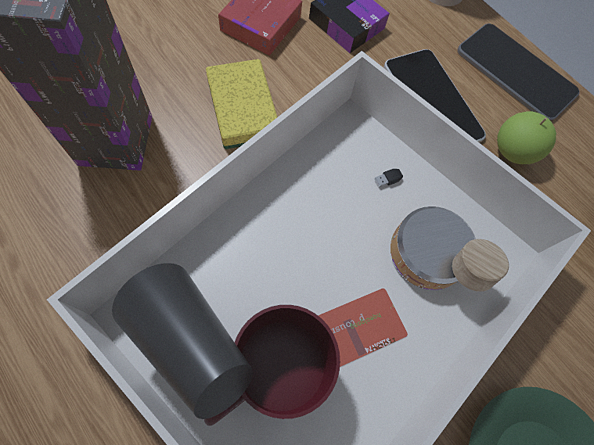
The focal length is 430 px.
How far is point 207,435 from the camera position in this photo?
0.387 meters

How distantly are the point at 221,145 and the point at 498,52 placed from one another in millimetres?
401

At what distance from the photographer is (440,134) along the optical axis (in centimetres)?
46.7

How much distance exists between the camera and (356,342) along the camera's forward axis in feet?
1.402

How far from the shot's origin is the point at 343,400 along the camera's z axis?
1.334 ft

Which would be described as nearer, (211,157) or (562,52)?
(211,157)

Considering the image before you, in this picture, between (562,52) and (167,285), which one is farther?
(562,52)

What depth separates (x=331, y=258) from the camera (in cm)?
45.9

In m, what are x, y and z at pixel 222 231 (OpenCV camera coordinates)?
(-0.081, 0.010, 0.462)

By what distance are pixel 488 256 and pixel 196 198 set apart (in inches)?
11.21

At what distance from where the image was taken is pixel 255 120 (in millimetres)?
492

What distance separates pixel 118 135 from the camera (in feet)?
1.376

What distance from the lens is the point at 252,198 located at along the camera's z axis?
0.479m

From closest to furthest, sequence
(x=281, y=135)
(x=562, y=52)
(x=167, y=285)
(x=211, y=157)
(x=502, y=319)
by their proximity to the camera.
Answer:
(x=167, y=285)
(x=502, y=319)
(x=281, y=135)
(x=211, y=157)
(x=562, y=52)

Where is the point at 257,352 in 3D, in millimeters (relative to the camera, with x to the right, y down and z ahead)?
(-39, 126, 414)

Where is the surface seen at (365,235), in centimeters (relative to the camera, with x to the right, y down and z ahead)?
(7.5, 1.5, 47.2)

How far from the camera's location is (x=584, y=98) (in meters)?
0.575

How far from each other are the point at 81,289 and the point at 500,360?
40.9 centimetres

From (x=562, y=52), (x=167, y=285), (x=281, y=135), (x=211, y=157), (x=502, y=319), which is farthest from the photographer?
(x=562, y=52)

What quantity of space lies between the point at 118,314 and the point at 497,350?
1.033 feet

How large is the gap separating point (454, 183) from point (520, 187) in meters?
0.083

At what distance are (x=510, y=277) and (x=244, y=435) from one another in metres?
0.322
